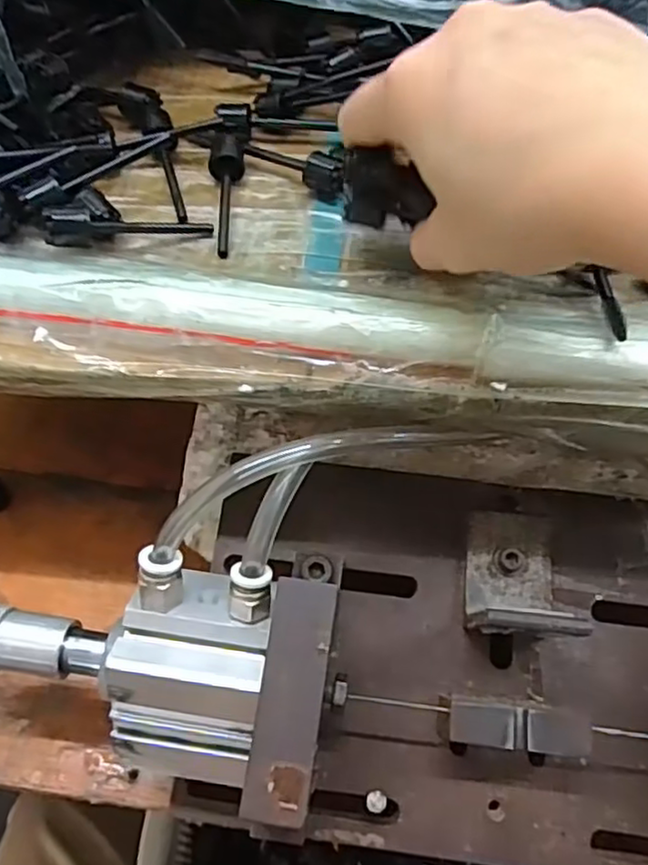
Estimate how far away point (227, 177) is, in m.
0.28
